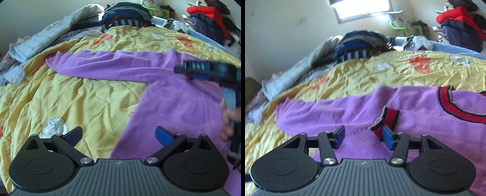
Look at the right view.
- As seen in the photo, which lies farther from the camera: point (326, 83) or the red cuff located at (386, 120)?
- Point (326, 83) is further away.
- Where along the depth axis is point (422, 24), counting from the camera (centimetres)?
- The camera is 174.3 cm from point (422, 24).
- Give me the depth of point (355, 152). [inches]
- Maybe 6.4 in.
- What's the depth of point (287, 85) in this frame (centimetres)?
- Around 67.5 cm.
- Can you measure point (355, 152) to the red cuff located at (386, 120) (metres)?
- approx 0.075 m
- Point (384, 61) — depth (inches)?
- The depth is 18.1 in.
